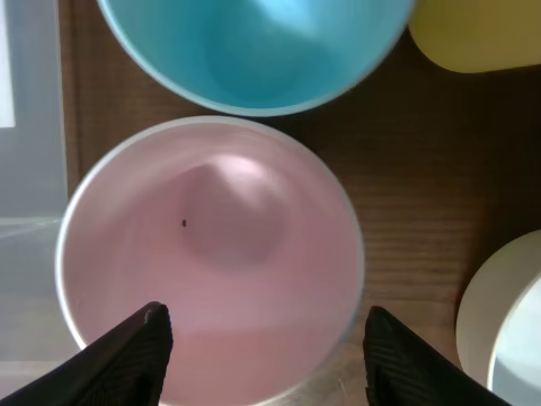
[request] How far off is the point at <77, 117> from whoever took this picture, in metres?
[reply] Depth: 0.164 m.
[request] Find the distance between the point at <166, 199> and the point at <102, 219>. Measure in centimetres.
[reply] Straight line: 4.8 cm.
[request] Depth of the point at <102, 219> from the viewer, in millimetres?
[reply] Somewhere near 102 mm.
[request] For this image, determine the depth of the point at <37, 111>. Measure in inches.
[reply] 6.3 in.
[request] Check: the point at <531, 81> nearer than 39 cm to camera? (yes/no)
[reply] Yes.
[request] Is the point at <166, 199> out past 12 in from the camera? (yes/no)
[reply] No.
